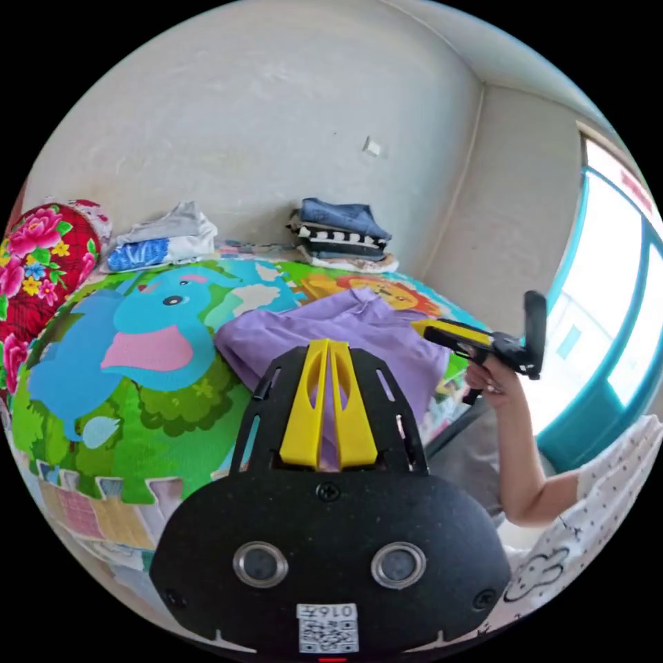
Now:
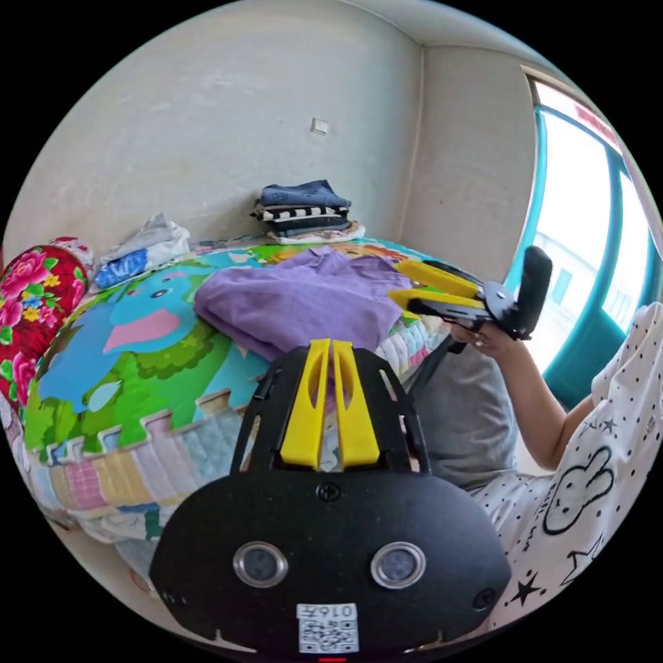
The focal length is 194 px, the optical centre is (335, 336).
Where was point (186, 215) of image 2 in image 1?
[217, 208]
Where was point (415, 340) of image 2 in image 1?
[441, 414]
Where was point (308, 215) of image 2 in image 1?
[346, 240]
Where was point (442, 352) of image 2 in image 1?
[462, 423]
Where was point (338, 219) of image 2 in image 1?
[375, 250]
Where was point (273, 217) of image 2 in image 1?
[310, 235]
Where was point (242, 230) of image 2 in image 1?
[273, 238]
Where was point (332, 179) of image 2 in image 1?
[374, 204]
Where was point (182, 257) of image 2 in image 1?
[205, 257]
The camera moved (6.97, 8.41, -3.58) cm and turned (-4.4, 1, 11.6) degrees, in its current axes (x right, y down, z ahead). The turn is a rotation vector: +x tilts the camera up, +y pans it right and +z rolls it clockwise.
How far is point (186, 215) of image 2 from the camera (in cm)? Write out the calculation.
Match in image 1: (217, 208)
Lens distortion: too large to triangulate
Depth ~ 74.5 cm
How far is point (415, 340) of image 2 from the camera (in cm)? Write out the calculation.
Match in image 1: (441, 414)
Lens distortion: too large to triangulate
Depth ~ 40.3 cm
